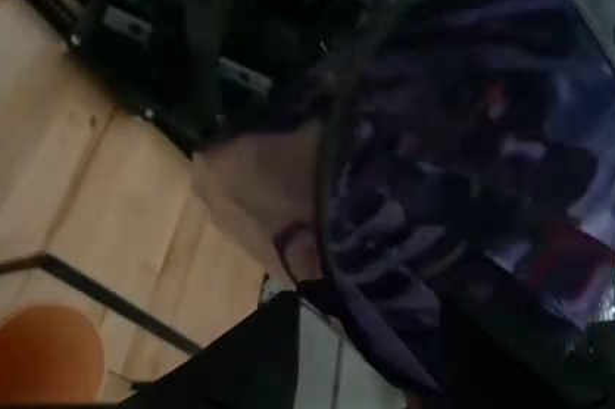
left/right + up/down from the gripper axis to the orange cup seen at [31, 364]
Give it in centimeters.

left by 20.1 centimetres, down by 12.6 centimetres

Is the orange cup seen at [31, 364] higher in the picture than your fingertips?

no

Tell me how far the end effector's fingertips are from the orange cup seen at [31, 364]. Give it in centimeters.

28.3 centimetres

